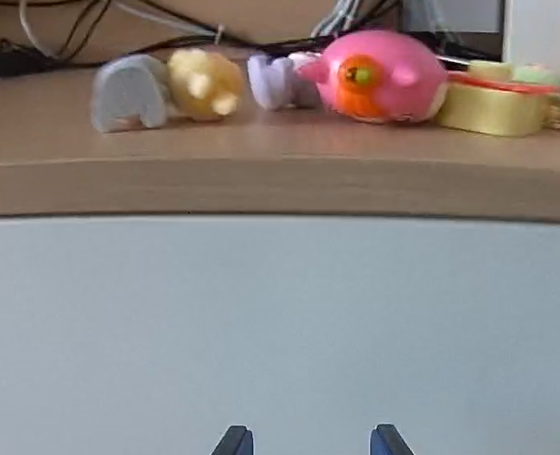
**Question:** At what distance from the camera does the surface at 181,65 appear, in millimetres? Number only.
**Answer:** 221

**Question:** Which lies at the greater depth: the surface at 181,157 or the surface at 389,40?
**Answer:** surface at 389,40

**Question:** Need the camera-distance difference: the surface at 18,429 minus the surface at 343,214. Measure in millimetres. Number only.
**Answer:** 32

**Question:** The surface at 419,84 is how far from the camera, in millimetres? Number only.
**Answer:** 204

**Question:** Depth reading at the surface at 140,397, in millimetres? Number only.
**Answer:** 198

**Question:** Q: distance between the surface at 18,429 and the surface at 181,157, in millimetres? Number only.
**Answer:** 128

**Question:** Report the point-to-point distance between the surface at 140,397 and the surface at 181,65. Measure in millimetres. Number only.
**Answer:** 124

